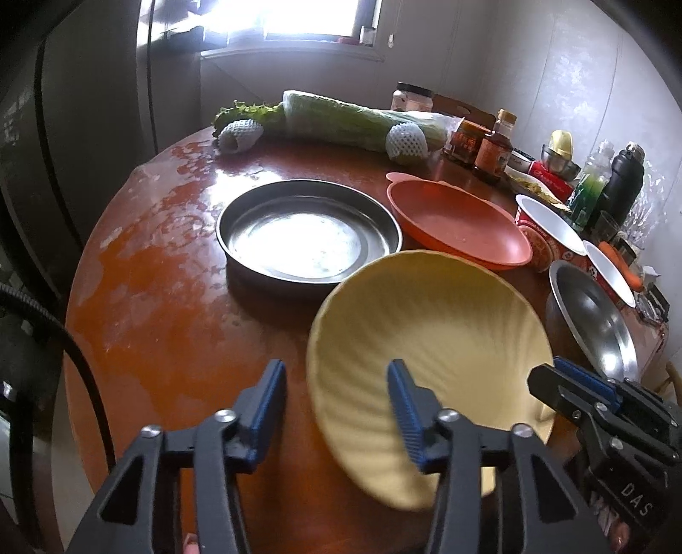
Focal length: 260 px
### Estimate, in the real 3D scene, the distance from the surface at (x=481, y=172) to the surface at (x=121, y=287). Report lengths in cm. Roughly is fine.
55

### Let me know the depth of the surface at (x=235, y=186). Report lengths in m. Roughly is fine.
0.26

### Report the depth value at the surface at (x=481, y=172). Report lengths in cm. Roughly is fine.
40

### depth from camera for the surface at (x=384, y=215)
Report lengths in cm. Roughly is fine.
21

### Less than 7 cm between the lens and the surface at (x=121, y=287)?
No.

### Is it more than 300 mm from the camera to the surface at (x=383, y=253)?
No.

